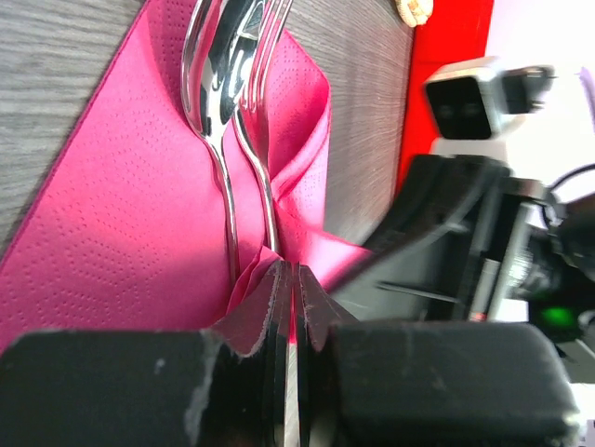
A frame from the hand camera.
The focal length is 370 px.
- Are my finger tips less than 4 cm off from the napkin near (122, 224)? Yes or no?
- no
